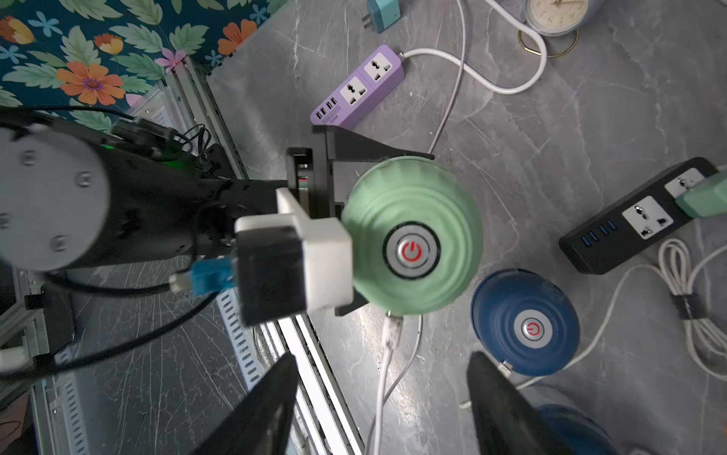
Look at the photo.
If something were placed exactly halfway between the white bracket located at x=326, y=252 and the blue plug located at x=210, y=276, would it appear to the left of the white bracket located at x=326, y=252?
a: yes b: no
Answer: a: yes
If a right-to-left scan line sweeps across the photo, does it pass the gripper after or before the blue plug located at x=210, y=276?
a: after b: before
Answer: b: before
